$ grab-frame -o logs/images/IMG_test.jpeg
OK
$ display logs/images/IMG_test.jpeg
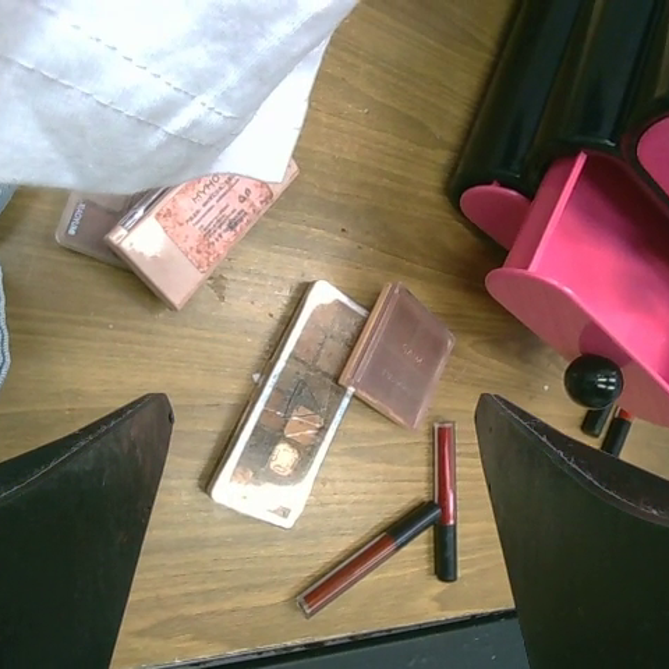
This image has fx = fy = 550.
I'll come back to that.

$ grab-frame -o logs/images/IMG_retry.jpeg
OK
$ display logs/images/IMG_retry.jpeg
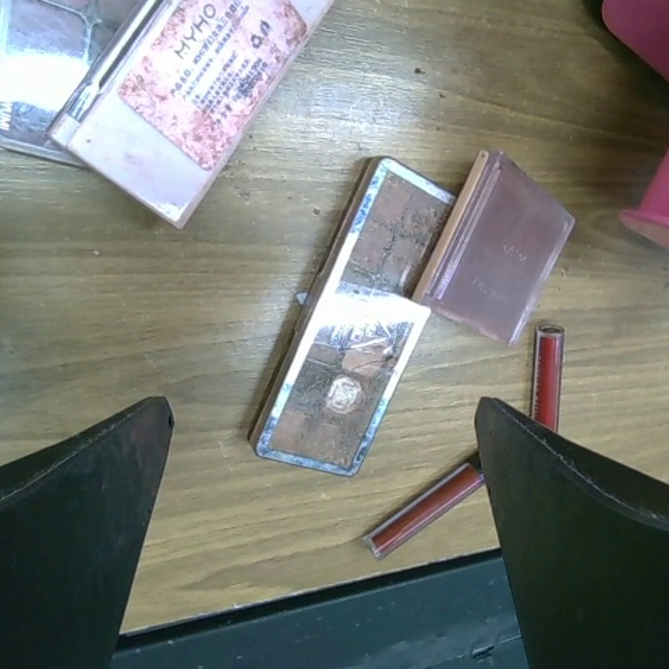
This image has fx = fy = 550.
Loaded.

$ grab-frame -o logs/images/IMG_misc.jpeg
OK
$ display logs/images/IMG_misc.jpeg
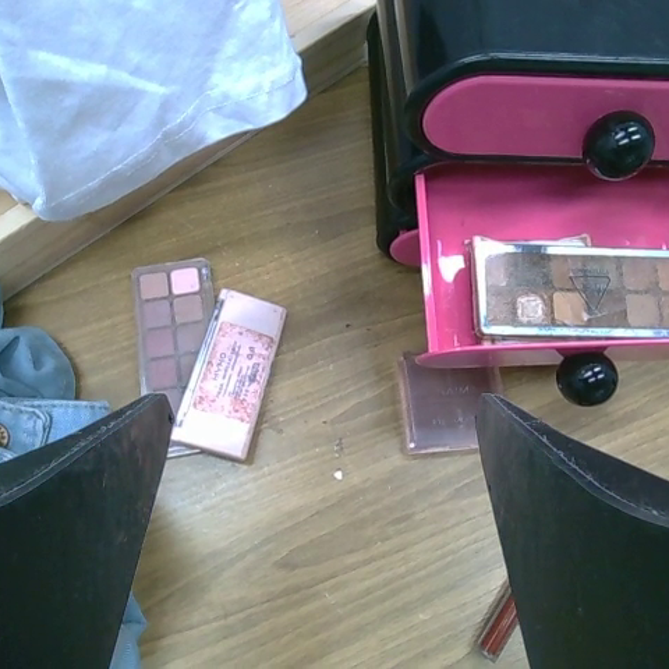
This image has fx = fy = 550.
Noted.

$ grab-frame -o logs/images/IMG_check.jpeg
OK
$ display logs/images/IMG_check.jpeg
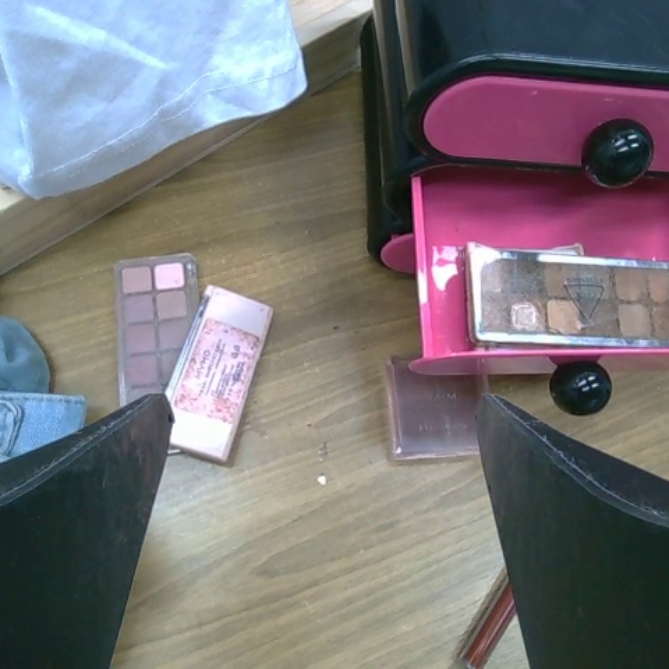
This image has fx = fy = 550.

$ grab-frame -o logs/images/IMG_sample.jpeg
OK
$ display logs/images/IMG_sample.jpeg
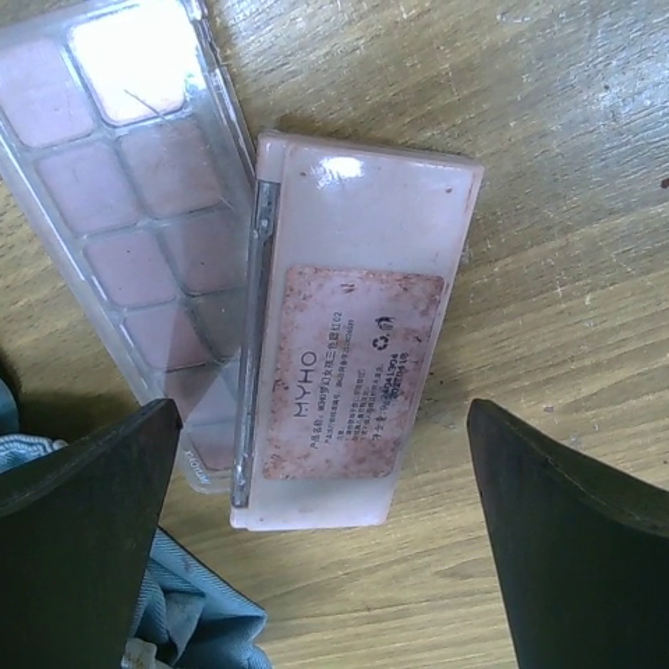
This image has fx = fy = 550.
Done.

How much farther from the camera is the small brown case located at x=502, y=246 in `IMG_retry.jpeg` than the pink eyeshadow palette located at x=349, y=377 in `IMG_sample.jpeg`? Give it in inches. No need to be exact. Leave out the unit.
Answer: 4
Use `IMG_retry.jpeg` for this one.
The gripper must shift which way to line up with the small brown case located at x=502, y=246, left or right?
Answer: right
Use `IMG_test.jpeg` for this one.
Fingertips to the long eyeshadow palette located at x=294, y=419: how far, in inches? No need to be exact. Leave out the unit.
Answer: 6
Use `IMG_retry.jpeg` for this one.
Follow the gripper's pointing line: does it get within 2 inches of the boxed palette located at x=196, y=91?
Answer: no
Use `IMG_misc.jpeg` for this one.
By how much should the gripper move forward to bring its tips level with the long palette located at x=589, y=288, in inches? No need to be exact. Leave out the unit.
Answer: 5
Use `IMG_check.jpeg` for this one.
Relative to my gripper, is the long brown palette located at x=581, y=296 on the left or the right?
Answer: right
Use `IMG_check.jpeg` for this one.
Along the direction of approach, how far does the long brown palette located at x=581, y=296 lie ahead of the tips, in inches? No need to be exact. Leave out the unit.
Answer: 5
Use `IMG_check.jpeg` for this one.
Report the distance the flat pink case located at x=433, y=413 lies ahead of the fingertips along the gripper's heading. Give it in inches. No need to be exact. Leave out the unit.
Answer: 4
